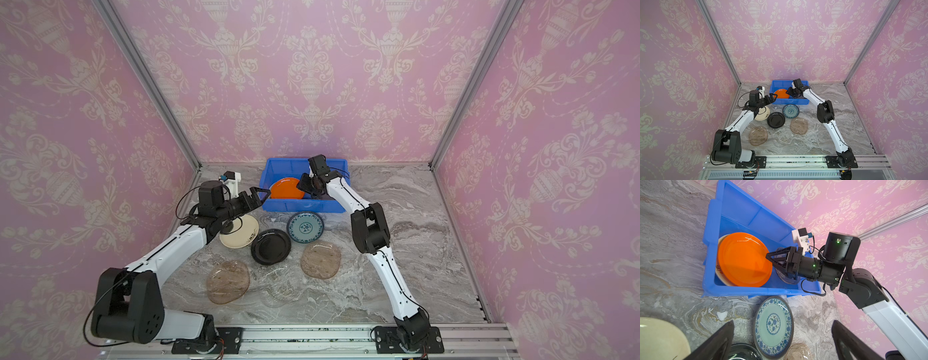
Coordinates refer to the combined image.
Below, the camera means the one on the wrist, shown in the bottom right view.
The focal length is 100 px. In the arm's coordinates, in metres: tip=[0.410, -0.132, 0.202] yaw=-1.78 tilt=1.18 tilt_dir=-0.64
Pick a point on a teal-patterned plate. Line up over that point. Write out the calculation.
Teal-patterned plate: at (772, 328)
Spot straight below the gripper: (719, 328)
Gap right in the image ~ 0.142 m
Gap up in the image ~ 0.002 m
Image right, in the arm's axes = (cos(yaw), sin(yaw)) = (cos(-1.78), sin(-1.78)) = (-0.208, -0.978)
Image up, in the arm's axes = (-sin(yaw), cos(yaw)) = (0.978, -0.208)
Move = gap right * image right + gap up * image up = 0.142 * (-0.208, -0.978) + 0.002 * (0.978, -0.208) = (-0.028, -0.139) m
Target = tip + move = (0.410, -0.132) + (-0.028, -0.139) = (0.382, -0.271) m
Length of the move = sqrt((-0.028)**2 + (-0.139)**2) = 0.142 m
Lined up already (within 0.02 m)? 0.142 >= 0.02, so no
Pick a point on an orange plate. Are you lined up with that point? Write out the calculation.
Orange plate: at (741, 259)
Spot straight below the gripper: (719, 328)
Gap right in the image ~ 0.004 m
Gap up in the image ~ 0.155 m
Image right, in the arm's axes = (cos(yaw), sin(yaw)) = (cos(-1.78), sin(-1.78)) = (-0.208, -0.978)
Image up, in the arm's axes = (-sin(yaw), cos(yaw)) = (0.978, -0.208)
Move = gap right * image right + gap up * image up = 0.004 * (-0.208, -0.978) + 0.155 * (0.978, -0.208) = (0.151, -0.036) m
Target = tip + move = (0.410, -0.132) + (0.151, -0.036) = (0.561, -0.168) m
Length of the move = sqrt(0.151**2 + (-0.036)**2) = 0.155 m
Lined up (within 0.02 m)? 0.155 >= 0.02, so no
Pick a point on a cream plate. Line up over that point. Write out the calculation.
Cream plate: at (718, 267)
Spot straight below the gripper: (719, 328)
Gap right in the image ~ -0.040 m
Gap up in the image ~ 0.111 m
Image right, in the arm's axes = (cos(yaw), sin(yaw)) = (cos(-1.78), sin(-1.78)) = (-0.208, -0.978)
Image up, in the arm's axes = (-sin(yaw), cos(yaw)) = (0.978, -0.208)
Move = gap right * image right + gap up * image up = -0.040 * (-0.208, -0.978) + 0.111 * (0.978, -0.208) = (0.117, 0.016) m
Target = tip + move = (0.410, -0.132) + (0.117, 0.016) = (0.527, -0.116) m
Length of the move = sqrt(0.117**2 + 0.016**2) = 0.118 m
Lined up already (within 0.02 m)? 0.118 >= 0.02, so no
